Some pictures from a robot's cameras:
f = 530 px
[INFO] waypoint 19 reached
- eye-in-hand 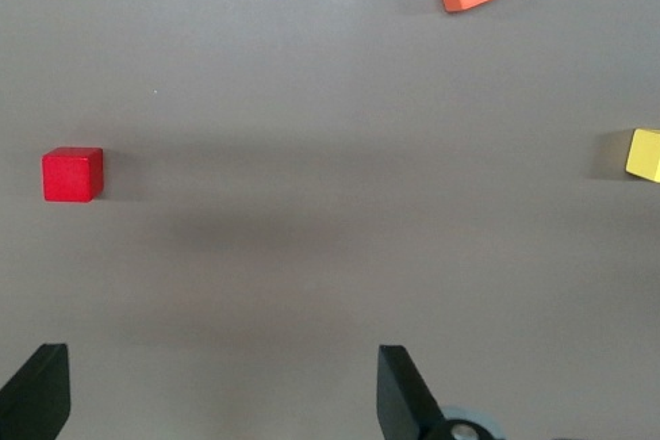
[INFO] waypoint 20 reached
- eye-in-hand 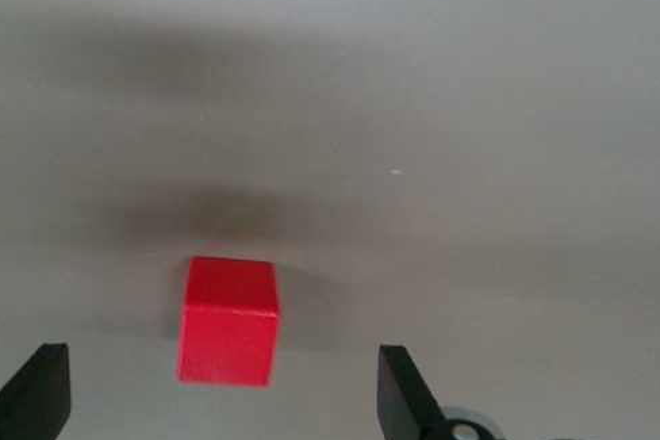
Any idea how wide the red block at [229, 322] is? 0.050 meters
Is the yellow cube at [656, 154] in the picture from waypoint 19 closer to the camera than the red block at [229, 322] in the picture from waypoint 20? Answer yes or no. no
